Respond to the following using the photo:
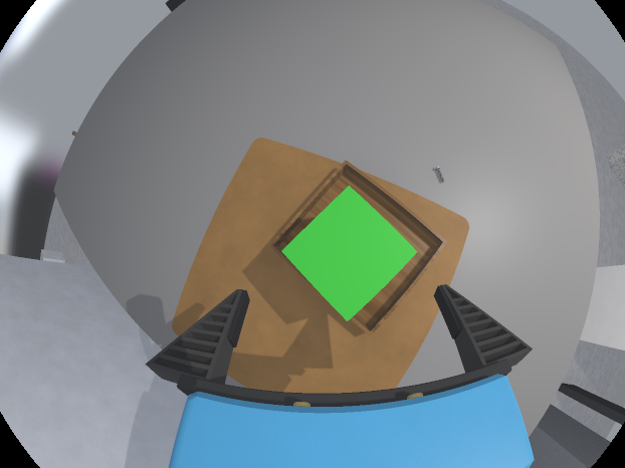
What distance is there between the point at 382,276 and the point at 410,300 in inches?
3.11

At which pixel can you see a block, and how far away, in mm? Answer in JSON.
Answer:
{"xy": [349, 252], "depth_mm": 140}

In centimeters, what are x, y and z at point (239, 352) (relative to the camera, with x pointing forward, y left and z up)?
(20.8, 7.7, -12.5)

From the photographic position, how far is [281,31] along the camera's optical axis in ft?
0.926

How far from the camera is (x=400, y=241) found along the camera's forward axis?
135 millimetres

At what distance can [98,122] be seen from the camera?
37.4 cm

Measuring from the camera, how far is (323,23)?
0.271 metres

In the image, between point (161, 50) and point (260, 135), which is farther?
point (161, 50)

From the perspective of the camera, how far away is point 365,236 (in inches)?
5.51

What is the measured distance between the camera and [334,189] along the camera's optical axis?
0.214m

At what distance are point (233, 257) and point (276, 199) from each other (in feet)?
0.247

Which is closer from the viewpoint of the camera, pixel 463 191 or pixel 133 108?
pixel 463 191

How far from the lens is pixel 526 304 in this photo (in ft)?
0.526

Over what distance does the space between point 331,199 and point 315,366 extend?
16.3cm

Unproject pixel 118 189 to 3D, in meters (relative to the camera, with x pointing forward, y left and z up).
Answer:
(0.290, 0.344, 0.078)

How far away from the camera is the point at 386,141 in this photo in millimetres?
217

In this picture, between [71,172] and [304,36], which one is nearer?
[304,36]
